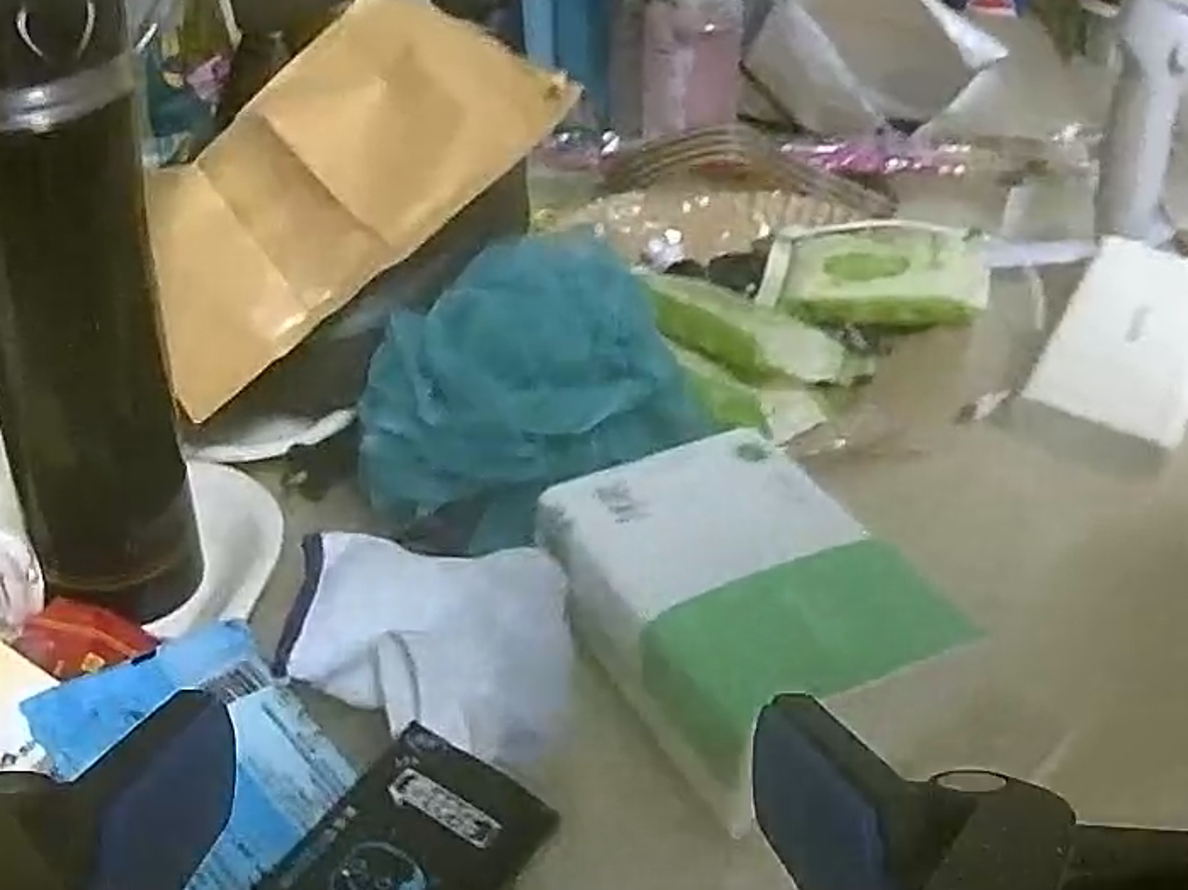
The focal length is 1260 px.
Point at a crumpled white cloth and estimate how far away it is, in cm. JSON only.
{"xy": [441, 641], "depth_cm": 37.3}
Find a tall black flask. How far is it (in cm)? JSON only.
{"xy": [67, 267], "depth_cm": 37.8}
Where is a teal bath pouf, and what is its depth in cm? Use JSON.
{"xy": [526, 377], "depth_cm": 43.8}
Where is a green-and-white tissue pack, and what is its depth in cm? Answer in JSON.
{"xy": [746, 590], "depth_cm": 37.8}
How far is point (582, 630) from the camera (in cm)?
41.9
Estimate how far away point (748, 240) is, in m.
0.67
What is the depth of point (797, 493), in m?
0.42
